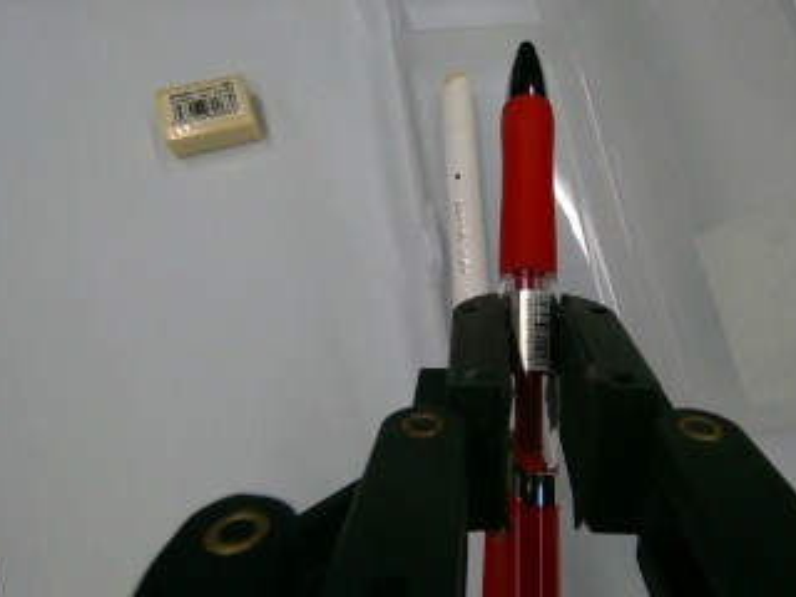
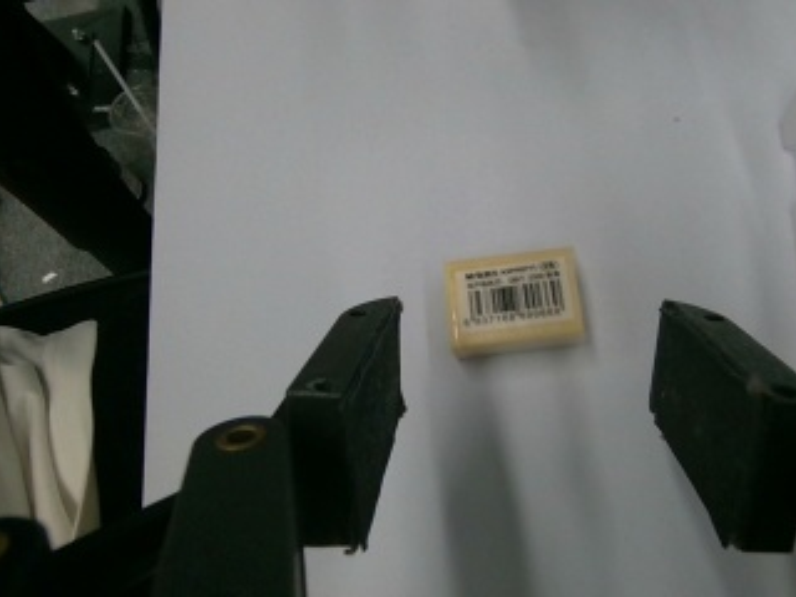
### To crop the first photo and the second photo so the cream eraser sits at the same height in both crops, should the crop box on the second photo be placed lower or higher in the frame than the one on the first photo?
lower

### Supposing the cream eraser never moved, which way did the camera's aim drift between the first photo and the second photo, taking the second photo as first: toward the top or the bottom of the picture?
the bottom

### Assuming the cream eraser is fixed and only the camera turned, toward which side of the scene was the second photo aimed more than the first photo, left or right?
left

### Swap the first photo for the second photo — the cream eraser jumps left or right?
right

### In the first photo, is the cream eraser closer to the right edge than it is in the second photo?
no

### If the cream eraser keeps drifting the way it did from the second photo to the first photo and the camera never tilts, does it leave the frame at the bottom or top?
top

